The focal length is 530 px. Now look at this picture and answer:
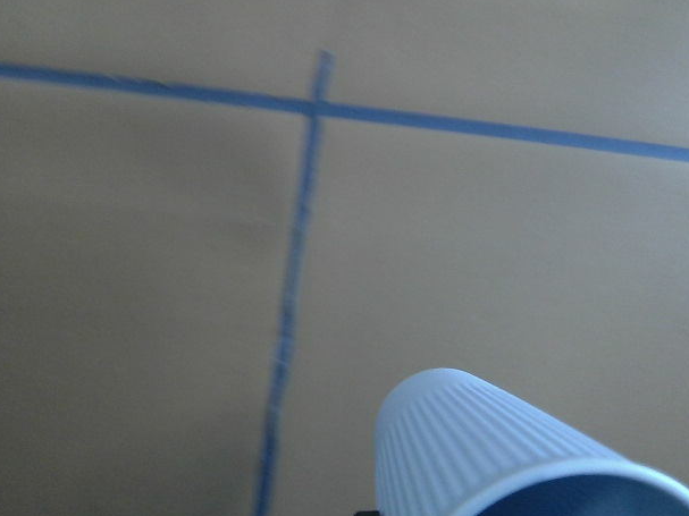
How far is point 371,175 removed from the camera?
1.198 feet

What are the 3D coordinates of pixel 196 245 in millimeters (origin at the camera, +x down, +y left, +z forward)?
(-9, 101, 362)

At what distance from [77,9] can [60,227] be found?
141mm

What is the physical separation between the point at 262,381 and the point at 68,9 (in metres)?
0.276

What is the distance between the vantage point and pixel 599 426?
0.402m

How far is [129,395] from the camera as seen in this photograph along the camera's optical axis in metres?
0.371

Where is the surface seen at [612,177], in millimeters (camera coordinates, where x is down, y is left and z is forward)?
(-58, -193, 379)

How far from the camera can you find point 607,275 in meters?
0.388

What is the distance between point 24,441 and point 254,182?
0.244 metres

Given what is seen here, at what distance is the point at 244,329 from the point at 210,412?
6.5cm

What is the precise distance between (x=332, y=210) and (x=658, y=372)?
279mm

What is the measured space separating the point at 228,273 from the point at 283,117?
113 mm

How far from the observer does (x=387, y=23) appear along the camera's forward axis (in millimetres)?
354

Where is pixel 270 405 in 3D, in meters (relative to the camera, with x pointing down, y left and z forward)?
(0.106, 0.053, 0.380)

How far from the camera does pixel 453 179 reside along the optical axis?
0.370m

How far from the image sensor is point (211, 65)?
0.348 meters

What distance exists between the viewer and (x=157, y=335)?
0.367 metres

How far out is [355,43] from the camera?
1.161ft

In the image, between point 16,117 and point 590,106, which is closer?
point 16,117
